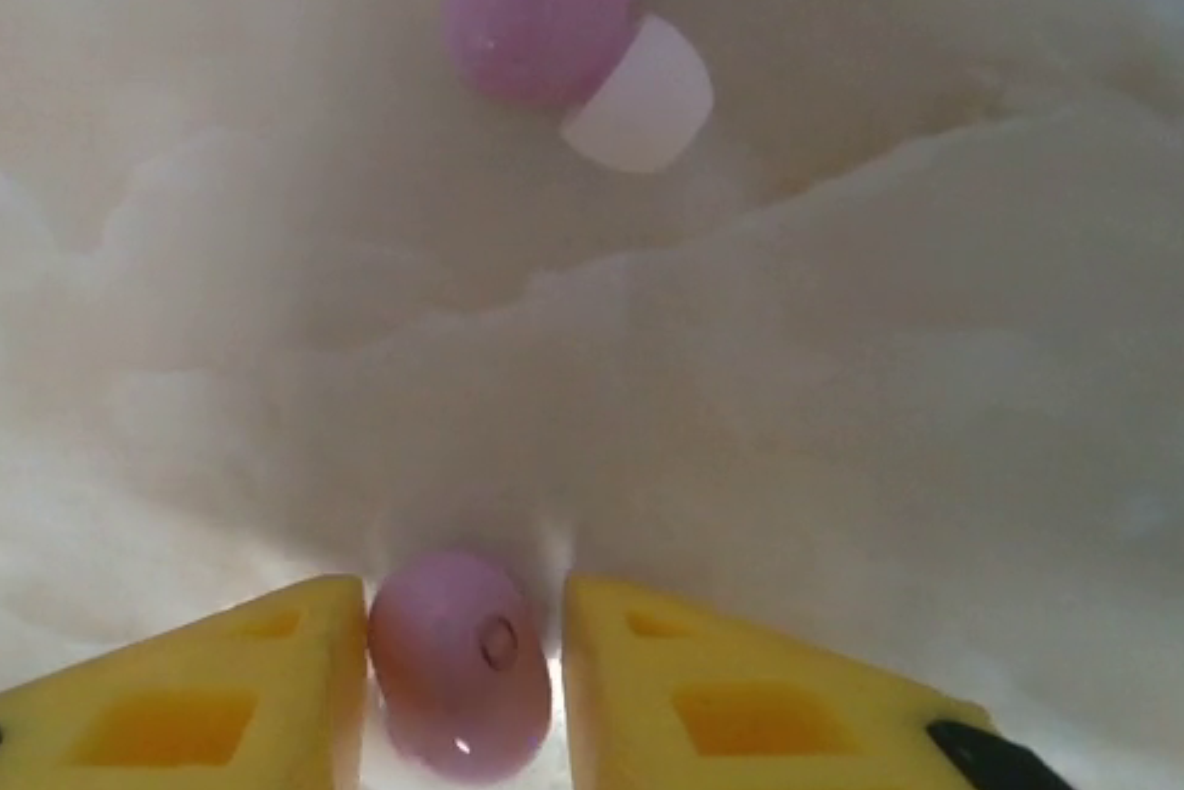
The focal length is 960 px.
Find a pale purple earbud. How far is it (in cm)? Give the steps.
Pixel: (460, 664)
Edge pixels: (435, 553), (485, 781)
Apparent size = sqrt((485 - 435)^2 + (781 - 553)^2) = 233 px
Physical size: about 2.2 cm
Distance = focal length * physical size / apparent size = 960 * 2.2 / 233 = 9.1 cm
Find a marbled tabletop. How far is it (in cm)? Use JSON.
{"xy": [47, 275], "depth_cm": 10.1}
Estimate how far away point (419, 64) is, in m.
0.086
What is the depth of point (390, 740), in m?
0.104
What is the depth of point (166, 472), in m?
0.103
